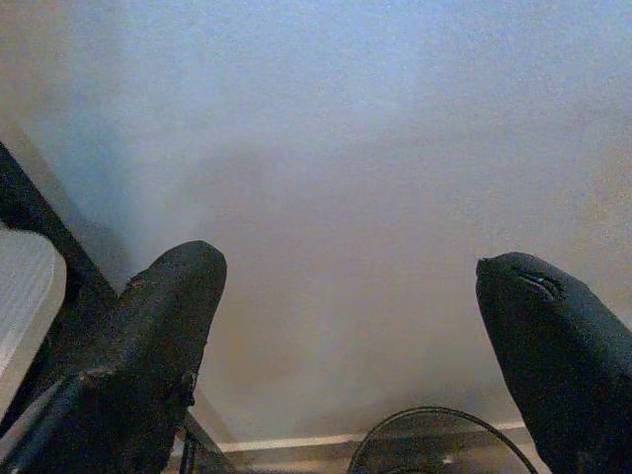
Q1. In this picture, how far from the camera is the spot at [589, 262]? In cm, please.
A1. approximately 39.8 cm

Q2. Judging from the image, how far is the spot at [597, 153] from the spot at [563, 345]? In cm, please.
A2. approximately 30.8 cm

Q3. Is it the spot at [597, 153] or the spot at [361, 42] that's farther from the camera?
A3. the spot at [597, 153]

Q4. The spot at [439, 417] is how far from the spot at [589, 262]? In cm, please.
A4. approximately 32.7 cm

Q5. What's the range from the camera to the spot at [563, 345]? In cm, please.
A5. approximately 6.9 cm

